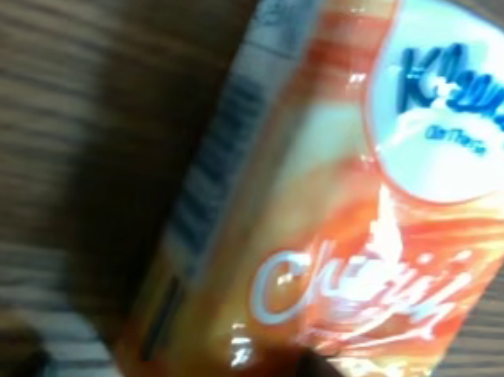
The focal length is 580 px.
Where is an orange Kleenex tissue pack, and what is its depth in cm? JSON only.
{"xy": [389, 141], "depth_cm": 7.2}
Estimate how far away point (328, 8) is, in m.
0.068
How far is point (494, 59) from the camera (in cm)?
7.3
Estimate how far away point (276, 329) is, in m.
0.077
